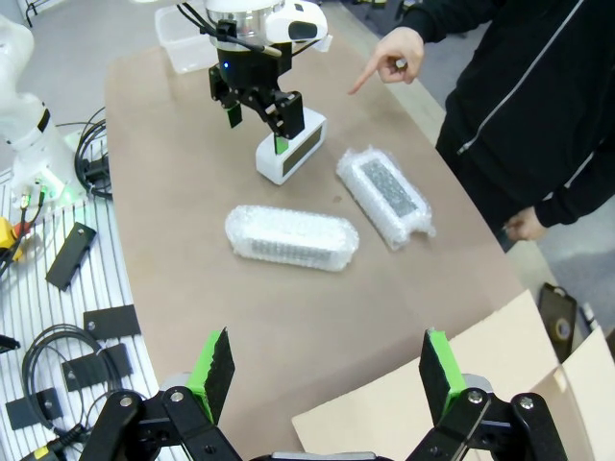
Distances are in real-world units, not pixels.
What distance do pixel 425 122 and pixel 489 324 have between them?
1794 millimetres

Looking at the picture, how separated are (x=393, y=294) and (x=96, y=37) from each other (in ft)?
9.90

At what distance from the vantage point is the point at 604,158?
452 mm

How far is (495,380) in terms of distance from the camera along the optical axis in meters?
0.35

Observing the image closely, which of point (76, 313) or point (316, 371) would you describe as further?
point (76, 313)

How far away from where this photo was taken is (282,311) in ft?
1.59

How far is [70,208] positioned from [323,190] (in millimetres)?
581

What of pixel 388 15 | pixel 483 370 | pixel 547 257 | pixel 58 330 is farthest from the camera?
pixel 388 15

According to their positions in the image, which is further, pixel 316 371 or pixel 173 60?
pixel 173 60

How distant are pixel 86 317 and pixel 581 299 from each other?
2.11 m

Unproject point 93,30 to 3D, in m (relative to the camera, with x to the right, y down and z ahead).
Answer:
(-1.830, -1.779, 2.206)

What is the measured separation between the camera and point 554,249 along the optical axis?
156.5 centimetres

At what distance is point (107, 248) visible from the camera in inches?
25.65

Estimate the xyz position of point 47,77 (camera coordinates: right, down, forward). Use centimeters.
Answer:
(-197.4, -122.1, 191.8)

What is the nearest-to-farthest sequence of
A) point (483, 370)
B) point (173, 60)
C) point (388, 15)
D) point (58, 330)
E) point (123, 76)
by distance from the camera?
point (483, 370) < point (58, 330) < point (173, 60) < point (123, 76) < point (388, 15)

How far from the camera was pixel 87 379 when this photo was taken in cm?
51.9

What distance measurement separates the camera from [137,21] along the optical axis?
224.4 centimetres

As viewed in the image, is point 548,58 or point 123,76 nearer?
point 548,58

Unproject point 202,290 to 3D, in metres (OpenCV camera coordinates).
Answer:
(-0.152, 0.076, 0.487)

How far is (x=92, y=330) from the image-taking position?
0.56m

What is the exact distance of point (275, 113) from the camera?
1.350 feet

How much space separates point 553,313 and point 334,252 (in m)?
1.57

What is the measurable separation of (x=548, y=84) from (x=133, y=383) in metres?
0.91
